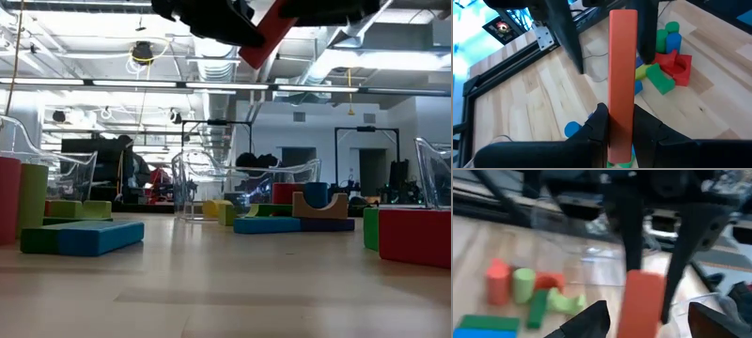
How far sideways must you move the gripper to be aligned with the red bar @ (640, 310), in mm? Roughly is fine.
left by 6

